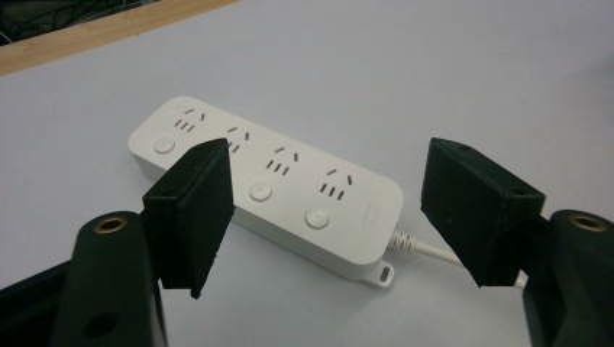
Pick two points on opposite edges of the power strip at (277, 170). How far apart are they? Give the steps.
Actual size ~ 7.3 cm
Opposite edges: (252, 230), (291, 138)
Size in the image = sqrt((291 - 252)**2 + (230 - 138)**2) = 100 px
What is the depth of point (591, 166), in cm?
26.4
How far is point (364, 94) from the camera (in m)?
0.31
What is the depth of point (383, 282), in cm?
20.1
